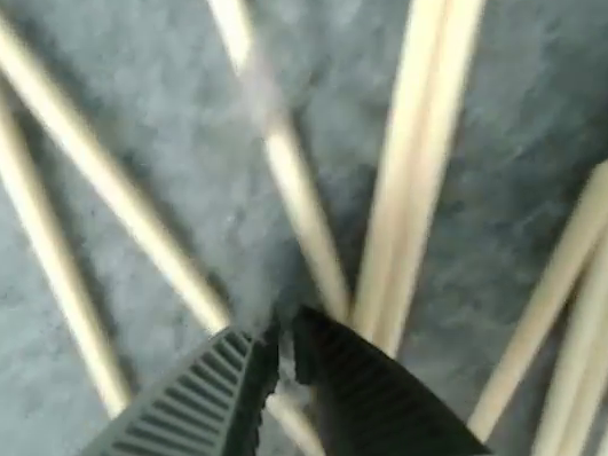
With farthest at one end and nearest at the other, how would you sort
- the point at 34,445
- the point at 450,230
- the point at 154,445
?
the point at 34,445 > the point at 450,230 > the point at 154,445

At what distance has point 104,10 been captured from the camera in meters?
0.094

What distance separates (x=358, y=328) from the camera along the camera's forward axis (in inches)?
4.72

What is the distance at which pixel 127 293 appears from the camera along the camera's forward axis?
123 mm

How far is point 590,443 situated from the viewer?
0.443 feet

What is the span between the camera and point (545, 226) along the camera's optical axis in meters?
0.108

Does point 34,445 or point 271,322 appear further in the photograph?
point 34,445

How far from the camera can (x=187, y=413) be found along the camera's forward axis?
0.090 m

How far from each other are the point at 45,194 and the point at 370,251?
7.0 centimetres

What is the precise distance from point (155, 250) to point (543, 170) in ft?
0.270

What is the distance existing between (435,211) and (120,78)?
0.222 feet

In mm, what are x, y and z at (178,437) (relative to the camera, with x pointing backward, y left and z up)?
(-84, 21, -34)

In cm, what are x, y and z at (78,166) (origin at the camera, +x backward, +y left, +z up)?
(-10.8, 4.6, 1.3)

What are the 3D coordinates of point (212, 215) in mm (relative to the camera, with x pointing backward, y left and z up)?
(-112, 20, 3)

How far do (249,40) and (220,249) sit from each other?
0.045m

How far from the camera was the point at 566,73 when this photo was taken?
95 millimetres

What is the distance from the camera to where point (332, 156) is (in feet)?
0.341

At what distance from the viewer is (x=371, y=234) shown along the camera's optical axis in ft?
0.360

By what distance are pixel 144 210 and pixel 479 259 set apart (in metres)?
0.073

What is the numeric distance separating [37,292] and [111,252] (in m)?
0.022

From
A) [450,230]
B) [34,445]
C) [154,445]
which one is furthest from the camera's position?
[34,445]

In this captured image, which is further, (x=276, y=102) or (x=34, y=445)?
(x=34, y=445)

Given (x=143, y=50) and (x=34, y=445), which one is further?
(x=34, y=445)
